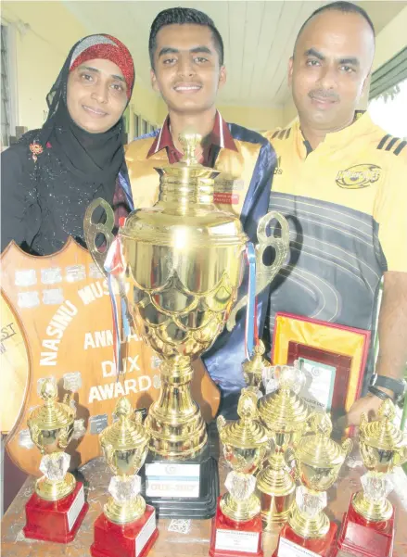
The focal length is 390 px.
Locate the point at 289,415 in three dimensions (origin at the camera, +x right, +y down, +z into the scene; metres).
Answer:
(0.16, 0.26, 0.73)

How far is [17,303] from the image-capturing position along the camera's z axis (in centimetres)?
82

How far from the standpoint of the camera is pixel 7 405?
962 mm

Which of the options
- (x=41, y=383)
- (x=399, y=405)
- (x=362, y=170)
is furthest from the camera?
(x=399, y=405)

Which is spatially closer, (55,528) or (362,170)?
(55,528)

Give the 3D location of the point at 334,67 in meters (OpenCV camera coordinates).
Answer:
(0.31, -0.51, 0.93)

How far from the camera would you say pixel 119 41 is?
1006mm

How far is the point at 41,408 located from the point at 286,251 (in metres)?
0.57

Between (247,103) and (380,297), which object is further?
(247,103)

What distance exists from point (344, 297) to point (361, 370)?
0.20 m

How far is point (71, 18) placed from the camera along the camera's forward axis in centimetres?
117

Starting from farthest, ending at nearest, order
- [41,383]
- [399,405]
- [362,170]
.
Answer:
[399,405] → [362,170] → [41,383]

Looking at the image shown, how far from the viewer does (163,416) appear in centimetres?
81

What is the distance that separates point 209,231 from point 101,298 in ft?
1.14

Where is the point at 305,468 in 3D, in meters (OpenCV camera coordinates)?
(0.17, 0.31, 0.64)

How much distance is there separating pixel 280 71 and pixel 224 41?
21 centimetres

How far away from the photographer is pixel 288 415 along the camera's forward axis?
0.73 meters

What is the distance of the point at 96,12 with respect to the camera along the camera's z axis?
115 cm

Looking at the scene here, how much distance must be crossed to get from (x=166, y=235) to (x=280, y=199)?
0.52 meters

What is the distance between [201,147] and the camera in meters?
1.09

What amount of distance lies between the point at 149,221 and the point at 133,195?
43cm

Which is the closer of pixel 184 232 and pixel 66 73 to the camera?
pixel 184 232

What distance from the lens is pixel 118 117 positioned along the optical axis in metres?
1.05
